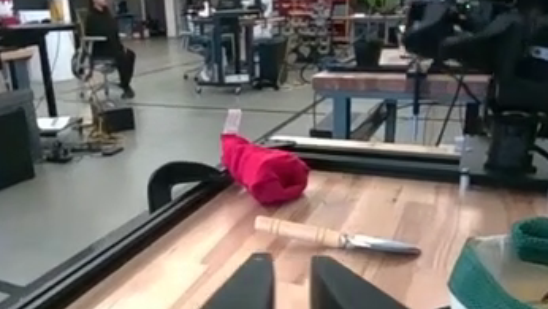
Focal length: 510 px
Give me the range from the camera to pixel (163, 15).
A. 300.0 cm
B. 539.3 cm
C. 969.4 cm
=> B
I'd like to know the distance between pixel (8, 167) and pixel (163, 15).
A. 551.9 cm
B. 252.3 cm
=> B
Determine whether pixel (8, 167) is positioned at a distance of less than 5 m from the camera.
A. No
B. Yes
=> B
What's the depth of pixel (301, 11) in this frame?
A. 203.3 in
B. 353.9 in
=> A
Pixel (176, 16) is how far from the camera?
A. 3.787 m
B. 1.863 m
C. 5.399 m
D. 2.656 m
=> C
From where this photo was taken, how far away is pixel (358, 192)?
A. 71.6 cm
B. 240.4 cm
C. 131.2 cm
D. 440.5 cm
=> A
